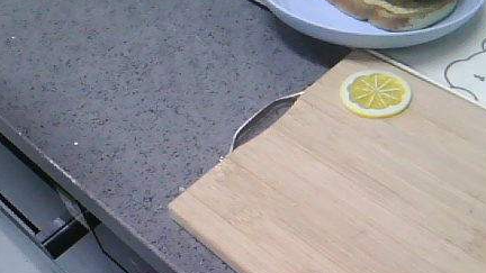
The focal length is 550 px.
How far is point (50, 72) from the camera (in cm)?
55.0
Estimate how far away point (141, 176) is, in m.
0.459
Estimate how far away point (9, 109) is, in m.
0.523
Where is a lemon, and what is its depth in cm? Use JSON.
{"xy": [377, 94], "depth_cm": 46.6}
